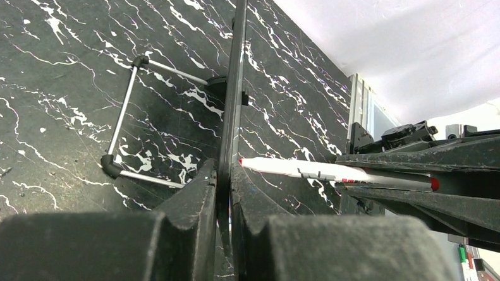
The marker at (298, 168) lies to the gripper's right.
